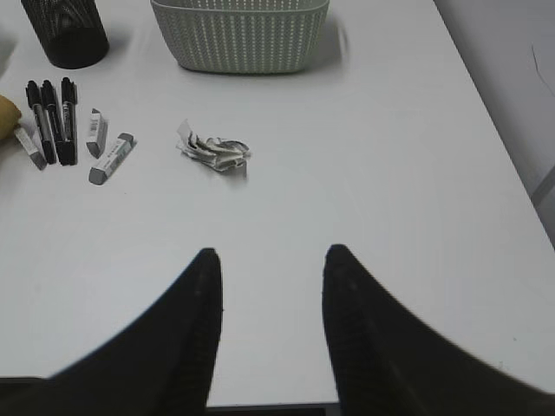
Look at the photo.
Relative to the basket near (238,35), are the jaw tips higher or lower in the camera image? lower
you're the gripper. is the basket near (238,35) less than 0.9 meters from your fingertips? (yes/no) yes
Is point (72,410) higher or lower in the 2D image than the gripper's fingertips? lower
